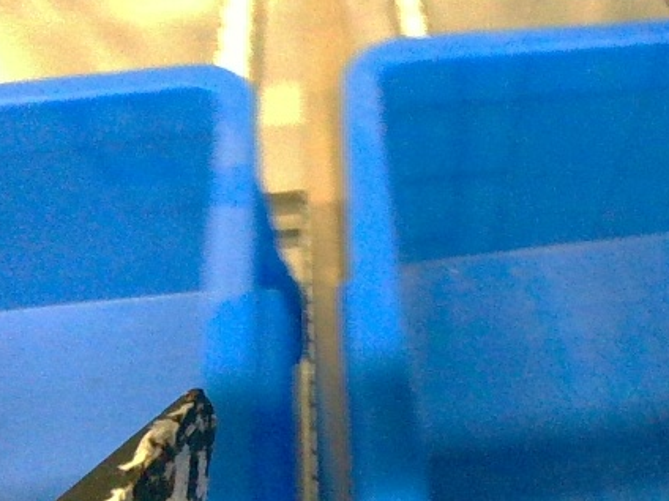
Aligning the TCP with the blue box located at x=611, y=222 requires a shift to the right.
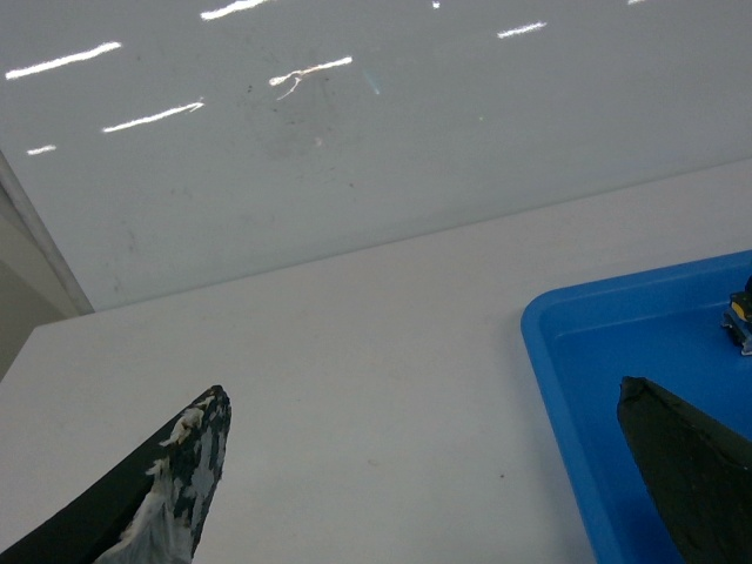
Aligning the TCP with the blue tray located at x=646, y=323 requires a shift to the right.
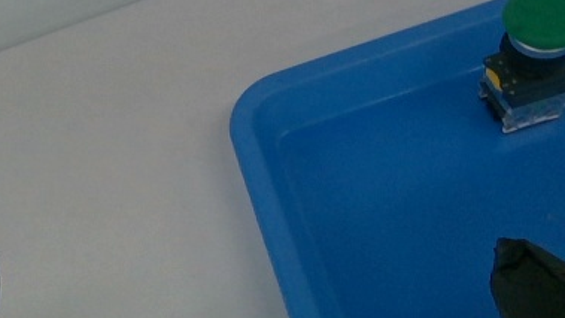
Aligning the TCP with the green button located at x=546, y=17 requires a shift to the right.
